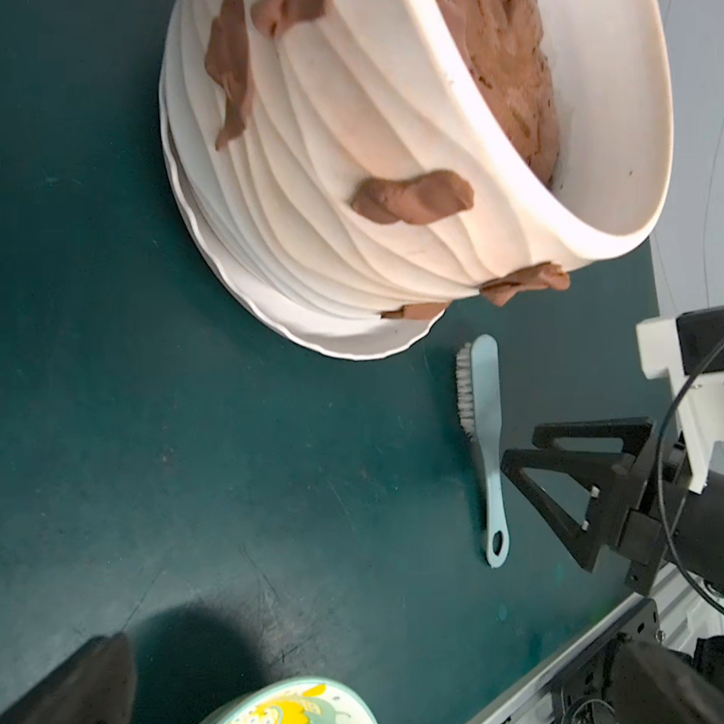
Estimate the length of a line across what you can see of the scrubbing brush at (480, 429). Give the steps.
True size ≈ 15.4 cm
Endpoints: (475, 339), (489, 564)
Size in pixels = √((489 − 475)² + (564 − 339)²) = 225 px
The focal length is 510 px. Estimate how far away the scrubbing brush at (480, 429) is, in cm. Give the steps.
Distance = focal length × true size / size in pixels = 510 × 15.4 / 225 = 34.9 cm
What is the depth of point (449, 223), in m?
0.172
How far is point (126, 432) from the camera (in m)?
0.229
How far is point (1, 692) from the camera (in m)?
0.192
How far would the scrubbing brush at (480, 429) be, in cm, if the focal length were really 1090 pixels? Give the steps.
Distance = focal length × true size / size in pixels = 1090 × 15.4 / 225 = 74.6 cm
